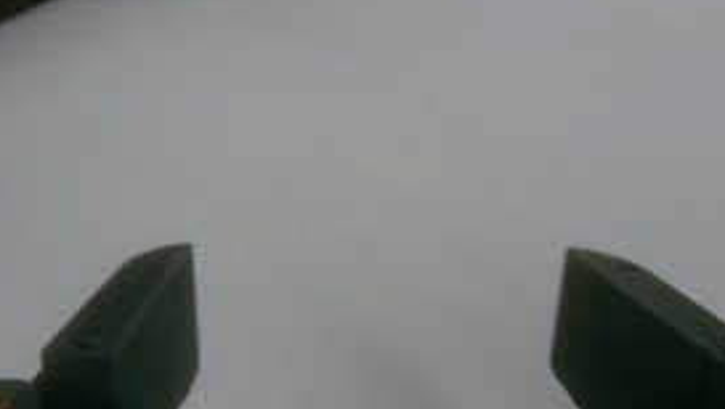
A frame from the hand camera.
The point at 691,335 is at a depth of 7.3 cm.
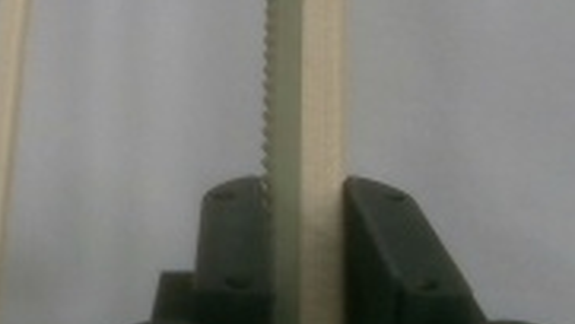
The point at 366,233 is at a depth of 8.6 cm.
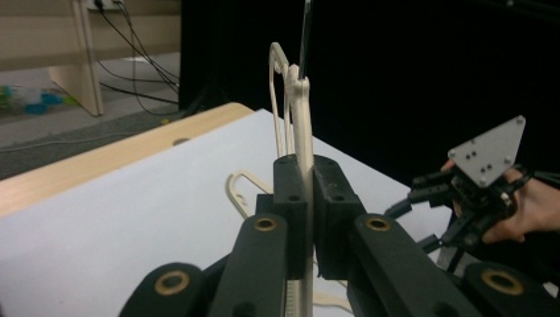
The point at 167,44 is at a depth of 158.6 cm.
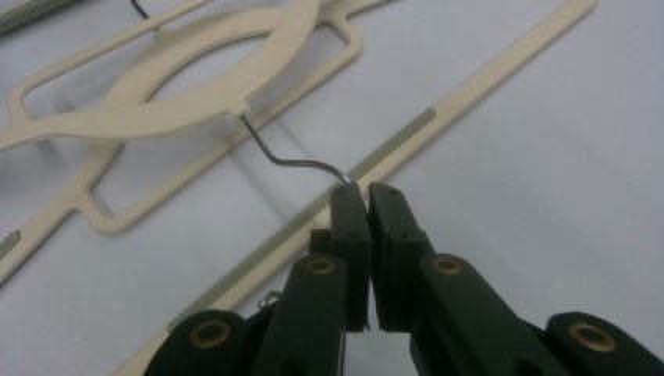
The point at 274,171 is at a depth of 15.8 cm.
